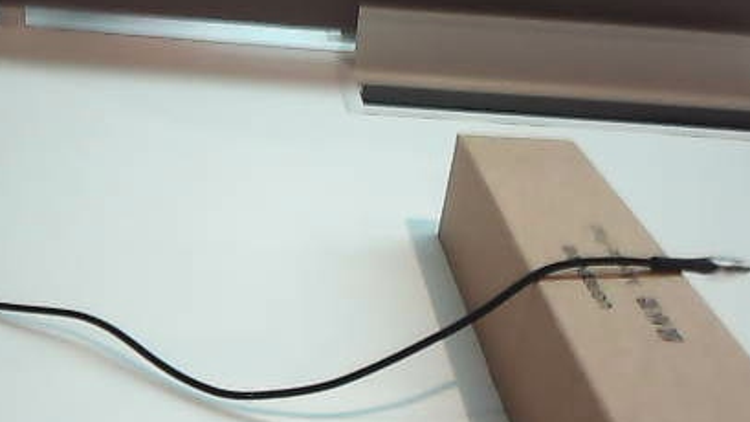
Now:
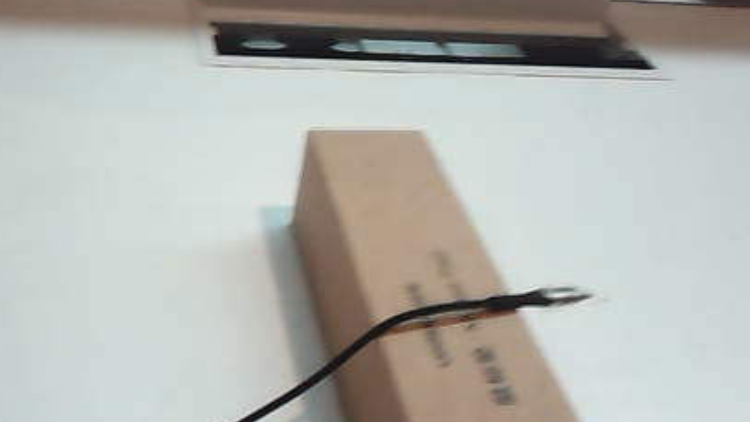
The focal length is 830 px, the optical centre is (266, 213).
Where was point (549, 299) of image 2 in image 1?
[713, 266]
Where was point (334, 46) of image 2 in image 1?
[481, 105]
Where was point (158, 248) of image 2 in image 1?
[311, 242]
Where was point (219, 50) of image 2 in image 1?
[367, 102]
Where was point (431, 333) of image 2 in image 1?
[592, 282]
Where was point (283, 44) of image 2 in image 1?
[428, 101]
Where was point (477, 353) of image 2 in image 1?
[641, 301]
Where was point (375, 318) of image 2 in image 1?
[532, 267]
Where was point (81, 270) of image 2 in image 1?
[240, 253]
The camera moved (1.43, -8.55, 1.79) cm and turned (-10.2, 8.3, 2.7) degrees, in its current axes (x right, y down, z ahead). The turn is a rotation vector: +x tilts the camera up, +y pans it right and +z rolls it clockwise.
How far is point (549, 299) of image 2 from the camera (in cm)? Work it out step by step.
In image 1: (713, 266)
Lens distortion: small
With the camera's turn undone = (713, 266) rotated by (10.2, -8.3, -2.7) degrees = (569, 102)
Shift in y = 102 - 299 = -197 px
Pixels from centre = 102 - 213 = -111 px
Depth = (focal length · move down - pixels from centre · move ahead) / shift = (830 · (-8.55) - (-111) · 1.79) / (-197) = (-7096.5 - (-198.69)) / (-197) = -6897.81 / (-197) = 35.0 cm
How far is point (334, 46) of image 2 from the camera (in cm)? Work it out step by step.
In image 1: (481, 105)
Lens distortion: small
With the camera's turn undone = (481, 105) rotated by (10.2, -8.3, -2.7) degrees = (353, -53)
Shift in y = -53 - 46 = -99 px
Pixels from centre = -53 - 213 = -266 px
Depth = (focal length · move down - pixels from centre · move ahead) / shift = (830 · (-8.55) - (-266) · 1.79) / (-99) = (-7096.5 - (-476.14)) / (-99) = -6620.36 / (-99) = 66.9 cm
